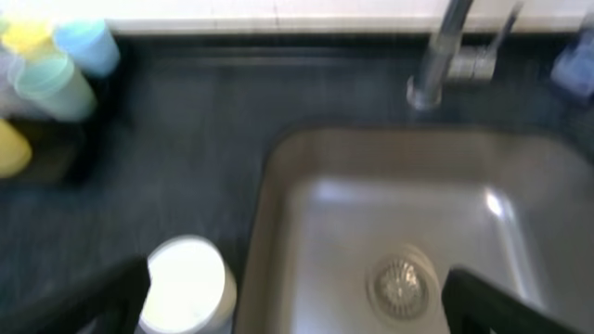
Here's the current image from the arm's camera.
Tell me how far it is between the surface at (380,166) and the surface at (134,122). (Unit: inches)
It's about 14.8 inches.
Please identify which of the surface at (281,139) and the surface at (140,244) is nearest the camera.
The surface at (140,244) sits closer.
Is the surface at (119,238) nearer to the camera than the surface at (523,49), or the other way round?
The closer one is the surface at (119,238).
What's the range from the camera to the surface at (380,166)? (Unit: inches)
Depth: 17.9 inches.
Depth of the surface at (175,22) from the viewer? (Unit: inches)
Around 18.9 inches.
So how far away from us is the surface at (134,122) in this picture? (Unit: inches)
It's 17.9 inches away.
